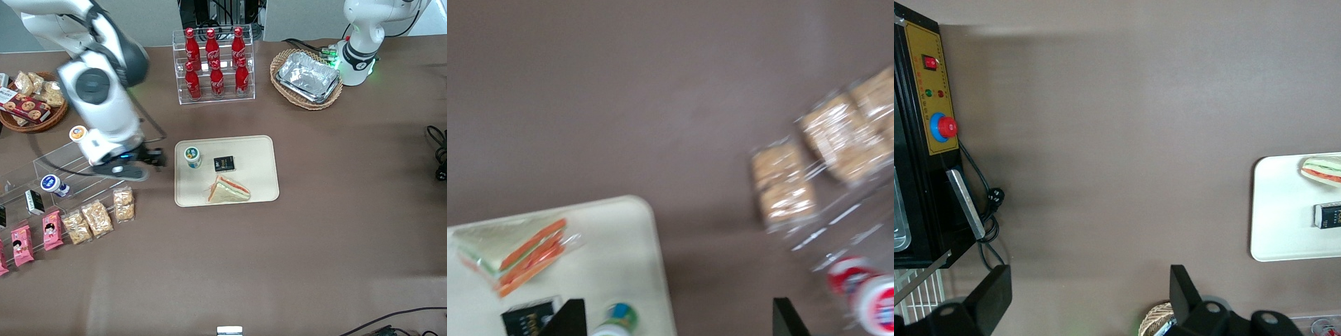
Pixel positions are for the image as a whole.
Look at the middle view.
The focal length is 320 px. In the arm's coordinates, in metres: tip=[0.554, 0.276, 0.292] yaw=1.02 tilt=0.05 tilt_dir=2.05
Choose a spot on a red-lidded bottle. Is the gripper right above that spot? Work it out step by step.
Red-lidded bottle: at (886, 305)
Spot straight below the gripper: (690, 211)
Offset right in the image ≈ 0.182 m
Offset up in the image ≈ -0.068 m
Image right, in the arm's axes = (cos(yaw), sin(yaw)) = (cos(1.02), sin(1.02)) = (0.523, 0.852)
Image up, in the arm's axes = (-sin(yaw), cos(yaw)) = (-0.852, 0.523)
Move = offset right × image right + offset up × image up = 0.182 × (0.523, 0.852) + (-0.068) × (-0.852, 0.523) = (0.153, 0.119) m
Goal = tip + move = (0.554, 0.276) + (0.153, 0.119) = (0.707, 0.395) m
Distance to move = √(0.153² + 0.119²) = 0.194 m
Lined up (within 0.02 m)? 0.194 ≥ 0.02, so no
